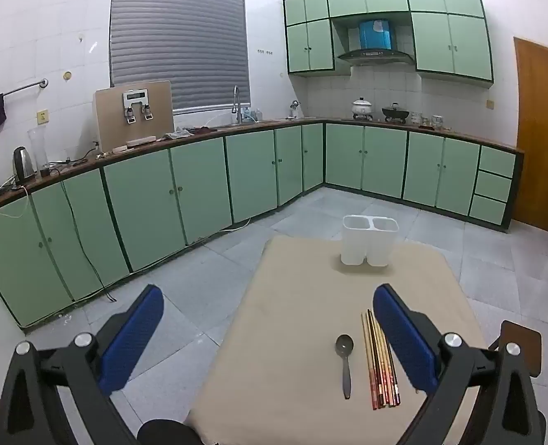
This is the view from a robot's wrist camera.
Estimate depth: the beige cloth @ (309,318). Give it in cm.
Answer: 51.8
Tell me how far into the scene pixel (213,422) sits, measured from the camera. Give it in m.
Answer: 0.303
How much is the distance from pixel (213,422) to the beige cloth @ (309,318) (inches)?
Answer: 11.7
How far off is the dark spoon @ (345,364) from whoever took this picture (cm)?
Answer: 40.2
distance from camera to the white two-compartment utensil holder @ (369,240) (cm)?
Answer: 63.2
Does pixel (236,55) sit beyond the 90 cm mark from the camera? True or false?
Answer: True
